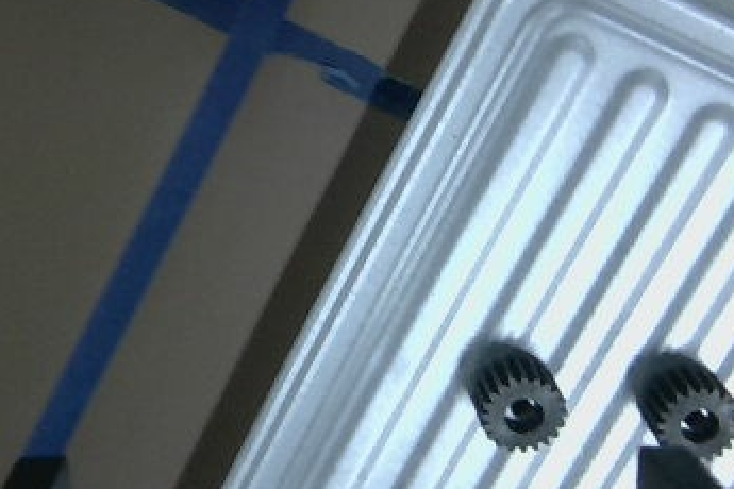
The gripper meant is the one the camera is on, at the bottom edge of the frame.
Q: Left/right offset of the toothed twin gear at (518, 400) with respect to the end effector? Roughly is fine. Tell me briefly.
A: From here, 5 centimeters to the right.
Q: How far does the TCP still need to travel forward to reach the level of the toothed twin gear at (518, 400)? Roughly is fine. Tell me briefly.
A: Looks like 9 centimeters.
